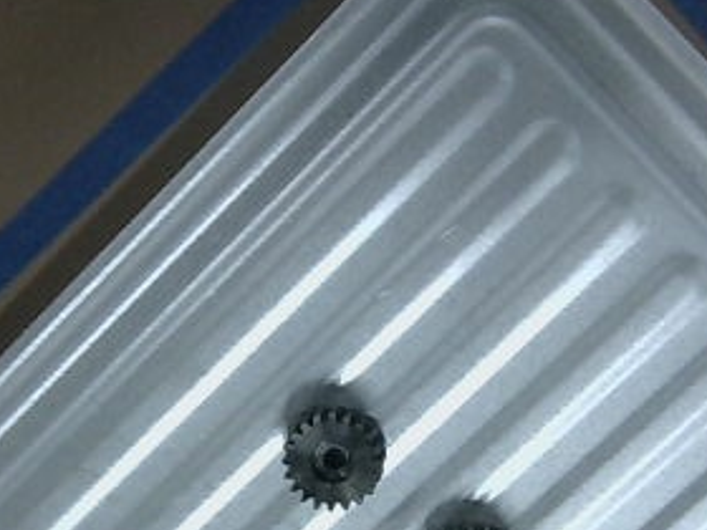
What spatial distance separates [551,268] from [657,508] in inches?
2.24

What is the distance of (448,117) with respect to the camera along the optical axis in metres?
0.249

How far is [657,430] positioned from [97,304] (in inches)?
4.86

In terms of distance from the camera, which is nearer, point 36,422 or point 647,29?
point 647,29

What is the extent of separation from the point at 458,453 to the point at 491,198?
2.17 inches

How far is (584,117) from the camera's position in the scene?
246 mm

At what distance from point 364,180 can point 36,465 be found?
3.79 inches

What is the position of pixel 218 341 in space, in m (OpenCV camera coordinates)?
(-0.029, 0.017, 0.255)

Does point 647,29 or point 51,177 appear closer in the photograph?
point 647,29

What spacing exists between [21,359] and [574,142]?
12.6cm

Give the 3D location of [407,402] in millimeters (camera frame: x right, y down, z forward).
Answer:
(12, 30, 252)

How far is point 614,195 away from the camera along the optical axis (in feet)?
0.807

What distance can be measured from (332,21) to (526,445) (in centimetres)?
9.7

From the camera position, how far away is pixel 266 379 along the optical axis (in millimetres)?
255

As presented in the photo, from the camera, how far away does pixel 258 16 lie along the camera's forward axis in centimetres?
25.3

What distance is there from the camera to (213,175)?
0.825 ft

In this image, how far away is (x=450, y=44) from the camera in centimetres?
24.8

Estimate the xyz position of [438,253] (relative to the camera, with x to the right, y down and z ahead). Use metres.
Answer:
(0.018, -0.002, 0.250)

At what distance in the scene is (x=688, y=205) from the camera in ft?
0.803

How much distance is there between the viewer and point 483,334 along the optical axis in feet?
0.820
